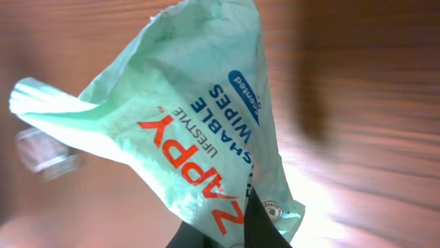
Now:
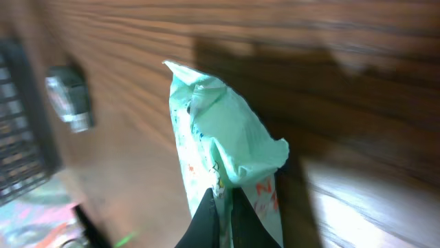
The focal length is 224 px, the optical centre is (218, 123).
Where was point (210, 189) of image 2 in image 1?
moved
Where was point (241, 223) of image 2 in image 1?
on the gripper
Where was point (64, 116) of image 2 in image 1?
[36, 166]
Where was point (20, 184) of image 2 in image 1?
out of view
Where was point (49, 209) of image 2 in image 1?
out of view
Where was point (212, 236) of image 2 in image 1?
on the gripper
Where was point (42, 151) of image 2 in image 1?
out of view
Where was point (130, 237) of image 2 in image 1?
out of view
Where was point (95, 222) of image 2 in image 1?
out of view
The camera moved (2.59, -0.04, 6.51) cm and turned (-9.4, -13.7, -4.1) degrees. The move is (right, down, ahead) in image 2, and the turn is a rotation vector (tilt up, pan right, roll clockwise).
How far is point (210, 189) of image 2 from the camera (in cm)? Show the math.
Match in image 1: it moved, so can't triangulate
Estimated depth ≈ 8.2 cm
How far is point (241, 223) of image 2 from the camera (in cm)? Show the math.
Match in image 1: it moves with the camera, so can't triangulate
Estimated depth ≈ 6.3 cm
